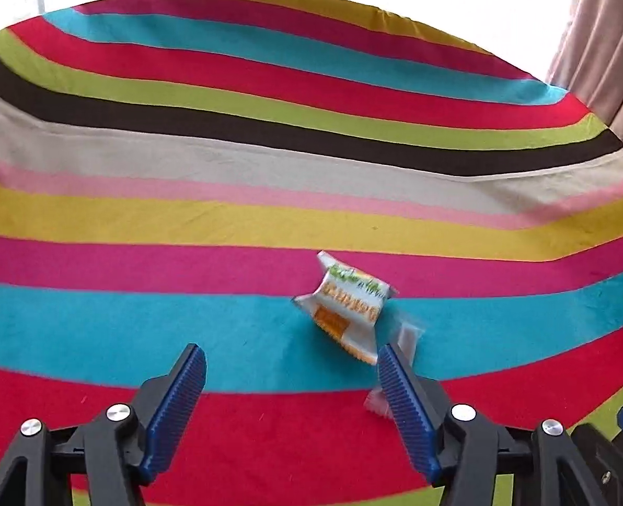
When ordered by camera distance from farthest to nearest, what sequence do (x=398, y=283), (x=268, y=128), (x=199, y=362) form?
(x=268, y=128) > (x=398, y=283) > (x=199, y=362)

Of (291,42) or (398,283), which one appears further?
(291,42)

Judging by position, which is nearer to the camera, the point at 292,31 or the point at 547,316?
the point at 547,316

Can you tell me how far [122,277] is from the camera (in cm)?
19.3

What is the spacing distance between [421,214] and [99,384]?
299 mm

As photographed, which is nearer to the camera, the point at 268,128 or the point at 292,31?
the point at 268,128

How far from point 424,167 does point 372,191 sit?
100 mm

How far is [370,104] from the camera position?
393 millimetres

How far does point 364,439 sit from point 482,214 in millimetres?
276

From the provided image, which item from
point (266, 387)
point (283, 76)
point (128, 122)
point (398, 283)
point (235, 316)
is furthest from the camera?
point (283, 76)

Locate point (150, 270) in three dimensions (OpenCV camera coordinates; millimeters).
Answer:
(-110, 11, 201)

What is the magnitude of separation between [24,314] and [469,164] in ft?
1.586

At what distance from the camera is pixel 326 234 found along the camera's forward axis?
0.255 metres

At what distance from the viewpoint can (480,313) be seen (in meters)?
0.232

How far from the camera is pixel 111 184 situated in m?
0.235

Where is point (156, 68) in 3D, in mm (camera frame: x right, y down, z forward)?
(-181, -224, 307)

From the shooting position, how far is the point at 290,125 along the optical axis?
340 millimetres

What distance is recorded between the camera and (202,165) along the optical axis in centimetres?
27.2

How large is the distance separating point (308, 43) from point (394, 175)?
23.5cm

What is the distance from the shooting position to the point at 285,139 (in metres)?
0.325

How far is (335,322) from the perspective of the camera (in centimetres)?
18.0

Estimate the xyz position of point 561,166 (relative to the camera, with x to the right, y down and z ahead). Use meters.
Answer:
(0.348, -0.124, 0.336)

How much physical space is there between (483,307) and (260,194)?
0.211m
